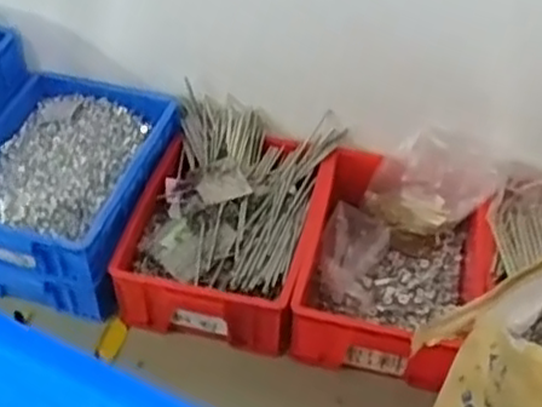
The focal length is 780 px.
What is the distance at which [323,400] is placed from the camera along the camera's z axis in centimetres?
134.5

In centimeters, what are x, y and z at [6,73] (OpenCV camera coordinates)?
(-53.9, -26.5, 160.1)

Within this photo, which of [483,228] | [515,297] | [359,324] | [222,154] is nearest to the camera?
[515,297]

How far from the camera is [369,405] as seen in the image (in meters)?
1.328

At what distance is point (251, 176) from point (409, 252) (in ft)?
1.135

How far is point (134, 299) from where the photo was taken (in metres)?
1.370

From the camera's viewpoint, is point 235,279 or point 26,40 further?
point 26,40

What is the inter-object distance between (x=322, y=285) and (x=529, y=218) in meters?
0.404

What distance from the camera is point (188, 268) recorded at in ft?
4.586

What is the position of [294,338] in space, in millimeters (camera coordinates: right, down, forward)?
(40, 230, 1338)

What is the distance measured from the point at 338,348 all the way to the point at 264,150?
0.479 metres

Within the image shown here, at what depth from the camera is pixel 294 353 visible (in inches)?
54.19

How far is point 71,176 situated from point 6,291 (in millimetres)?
244

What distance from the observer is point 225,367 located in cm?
138.0

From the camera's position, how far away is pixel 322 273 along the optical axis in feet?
4.937

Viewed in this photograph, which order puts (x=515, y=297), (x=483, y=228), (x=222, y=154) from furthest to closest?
(x=222, y=154) → (x=483, y=228) → (x=515, y=297)

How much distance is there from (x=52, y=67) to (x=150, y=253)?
21.10 inches

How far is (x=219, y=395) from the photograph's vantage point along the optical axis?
4.544 feet

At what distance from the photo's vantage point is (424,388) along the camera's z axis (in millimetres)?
1348

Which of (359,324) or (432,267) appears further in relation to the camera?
(432,267)

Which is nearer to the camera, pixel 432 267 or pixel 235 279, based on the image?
pixel 235 279

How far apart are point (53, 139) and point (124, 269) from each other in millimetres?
351

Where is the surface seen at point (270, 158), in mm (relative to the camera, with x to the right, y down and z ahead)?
(-1, -93, 1608)
